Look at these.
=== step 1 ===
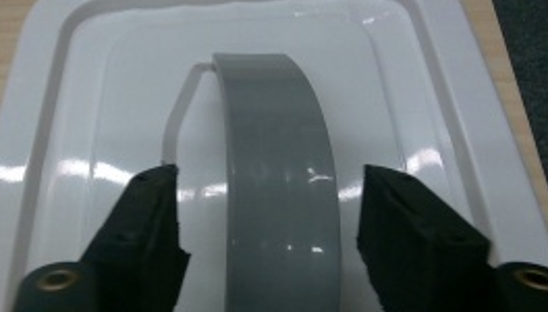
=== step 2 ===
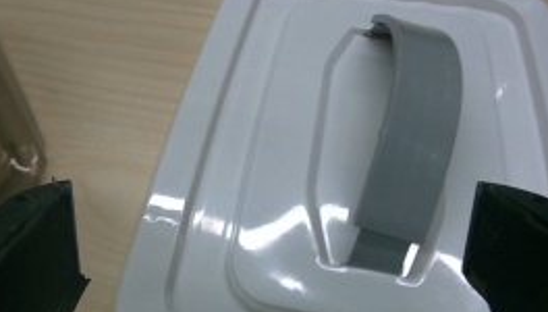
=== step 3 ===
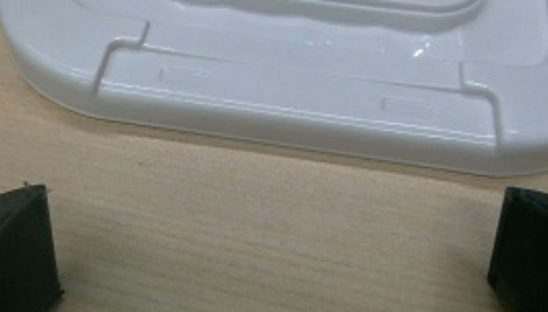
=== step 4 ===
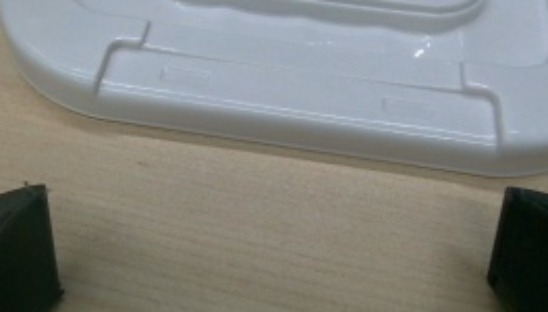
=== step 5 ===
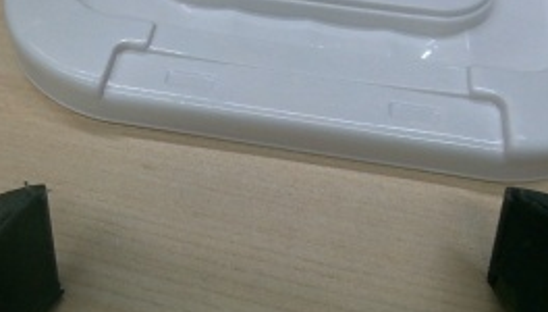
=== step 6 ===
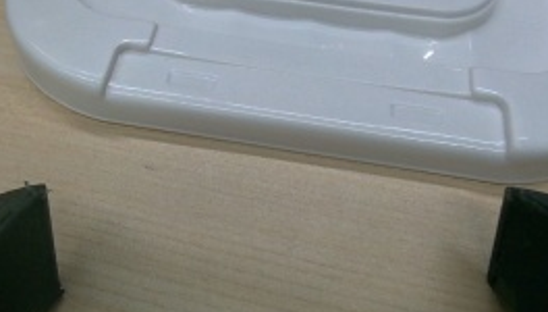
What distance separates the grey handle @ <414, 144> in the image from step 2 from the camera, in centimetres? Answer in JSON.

{"value_cm": 15.2}

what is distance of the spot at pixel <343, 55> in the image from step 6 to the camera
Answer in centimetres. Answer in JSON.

{"value_cm": 11.7}

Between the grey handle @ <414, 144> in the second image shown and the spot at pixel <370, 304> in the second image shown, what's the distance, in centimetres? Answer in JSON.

{"value_cm": 5.4}

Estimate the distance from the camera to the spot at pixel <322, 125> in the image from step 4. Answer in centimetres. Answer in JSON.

{"value_cm": 10.5}

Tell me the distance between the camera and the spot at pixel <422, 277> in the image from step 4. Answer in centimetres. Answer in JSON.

{"value_cm": 9.9}

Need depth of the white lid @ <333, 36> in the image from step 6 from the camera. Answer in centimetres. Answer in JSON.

{"value_cm": 12.3}

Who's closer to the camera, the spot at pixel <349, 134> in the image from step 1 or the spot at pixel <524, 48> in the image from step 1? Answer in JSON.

{"value": "spot at pixel <349, 134> in the image from step 1"}

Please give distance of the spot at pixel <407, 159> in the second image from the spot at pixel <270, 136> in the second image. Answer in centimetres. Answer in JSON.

{"value_cm": 6.1}

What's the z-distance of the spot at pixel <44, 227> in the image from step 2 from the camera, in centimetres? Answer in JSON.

{"value_cm": 7.3}

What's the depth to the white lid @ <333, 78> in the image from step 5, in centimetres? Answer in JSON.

{"value_cm": 11.0}

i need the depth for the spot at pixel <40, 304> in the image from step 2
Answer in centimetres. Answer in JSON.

{"value_cm": 7.1}

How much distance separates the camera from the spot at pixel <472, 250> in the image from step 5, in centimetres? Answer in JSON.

{"value_cm": 10.3}

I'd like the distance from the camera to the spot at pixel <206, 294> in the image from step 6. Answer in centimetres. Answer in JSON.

{"value_cm": 9.3}

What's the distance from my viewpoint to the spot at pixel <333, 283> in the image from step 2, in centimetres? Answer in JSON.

{"value_cm": 15.4}

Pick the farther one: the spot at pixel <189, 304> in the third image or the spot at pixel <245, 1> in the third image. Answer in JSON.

{"value": "spot at pixel <245, 1> in the third image"}

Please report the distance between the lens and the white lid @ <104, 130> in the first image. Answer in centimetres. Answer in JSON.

{"value_cm": 15.0}

